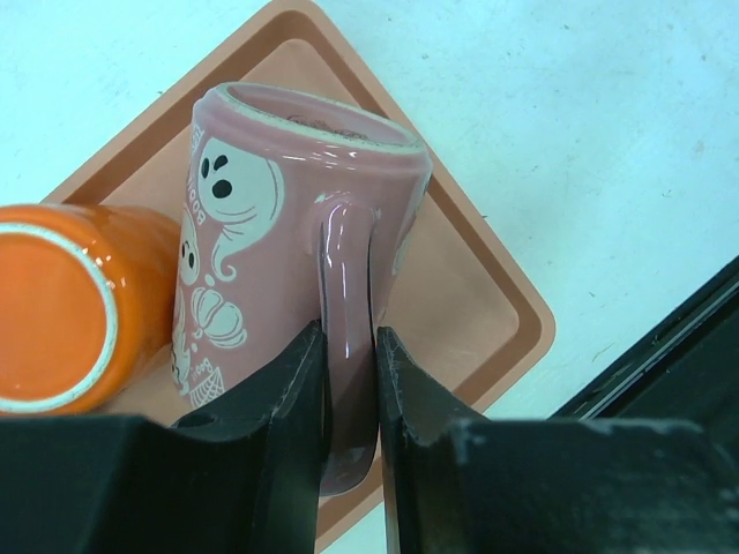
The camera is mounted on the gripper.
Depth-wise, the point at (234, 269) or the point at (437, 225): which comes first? The point at (234, 269).
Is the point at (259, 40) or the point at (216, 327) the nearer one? The point at (216, 327).
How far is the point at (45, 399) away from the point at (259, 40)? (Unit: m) 0.186 meters.
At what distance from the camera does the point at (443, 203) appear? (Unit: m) 0.241 meters.
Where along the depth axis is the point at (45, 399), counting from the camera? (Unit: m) 0.163 meters.
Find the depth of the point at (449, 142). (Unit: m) 0.261 meters.
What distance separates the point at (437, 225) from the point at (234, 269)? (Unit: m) 0.138 meters.
